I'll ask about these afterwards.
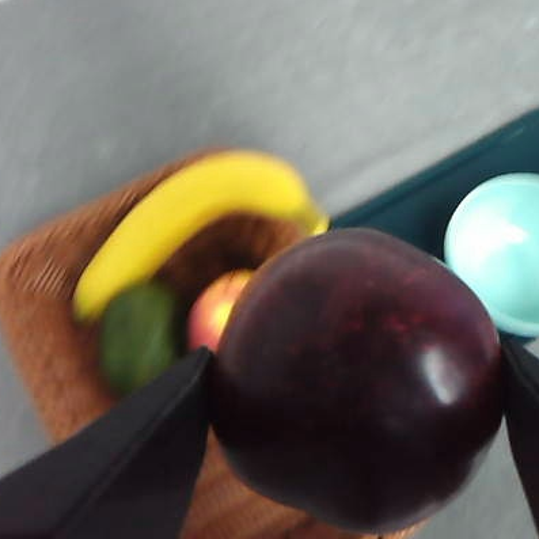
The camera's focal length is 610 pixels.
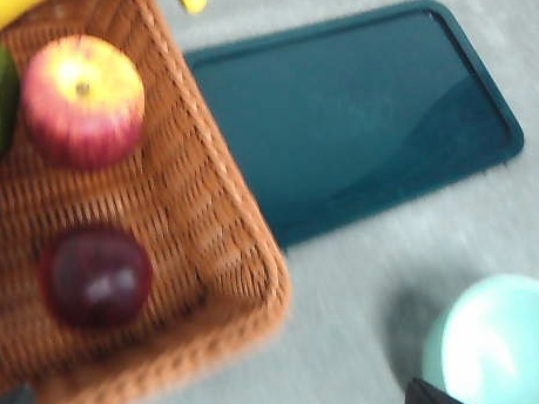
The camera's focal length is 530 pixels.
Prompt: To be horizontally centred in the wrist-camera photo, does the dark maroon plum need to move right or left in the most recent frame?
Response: right

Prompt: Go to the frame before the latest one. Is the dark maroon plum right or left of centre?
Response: right

